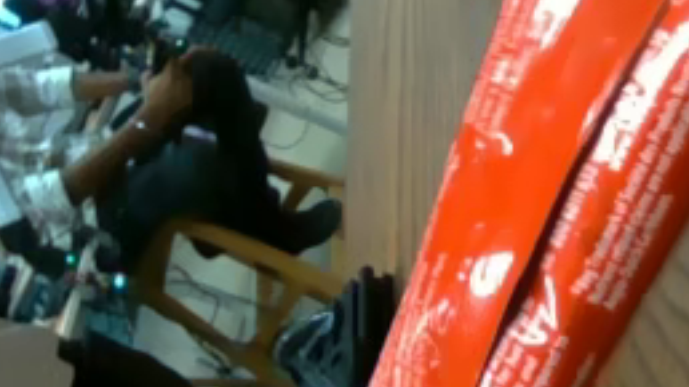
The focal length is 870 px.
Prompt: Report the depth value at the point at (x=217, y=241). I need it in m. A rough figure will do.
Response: 2.0

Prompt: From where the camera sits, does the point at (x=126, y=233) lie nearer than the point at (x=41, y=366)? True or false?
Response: false

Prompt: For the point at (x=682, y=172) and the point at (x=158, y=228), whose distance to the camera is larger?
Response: point at (x=158, y=228)

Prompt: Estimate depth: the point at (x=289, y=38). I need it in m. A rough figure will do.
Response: 3.5

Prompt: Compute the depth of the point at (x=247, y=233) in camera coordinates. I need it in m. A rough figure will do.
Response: 2.0

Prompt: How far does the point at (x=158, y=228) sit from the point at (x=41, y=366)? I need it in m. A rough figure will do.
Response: 1.6

